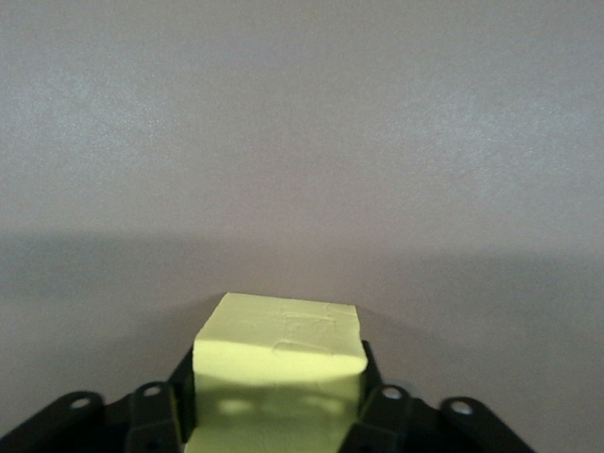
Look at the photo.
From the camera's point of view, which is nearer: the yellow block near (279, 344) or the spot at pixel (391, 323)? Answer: yellow block near (279, 344)
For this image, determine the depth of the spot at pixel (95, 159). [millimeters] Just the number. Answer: 175
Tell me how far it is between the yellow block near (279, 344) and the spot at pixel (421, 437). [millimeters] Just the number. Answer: 53
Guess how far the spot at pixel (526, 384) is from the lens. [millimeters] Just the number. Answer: 187
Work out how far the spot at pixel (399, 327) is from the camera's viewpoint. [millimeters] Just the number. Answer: 182
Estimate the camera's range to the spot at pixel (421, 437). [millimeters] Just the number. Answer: 103
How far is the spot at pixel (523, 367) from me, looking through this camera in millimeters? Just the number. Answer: 186
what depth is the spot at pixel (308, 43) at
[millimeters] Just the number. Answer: 169
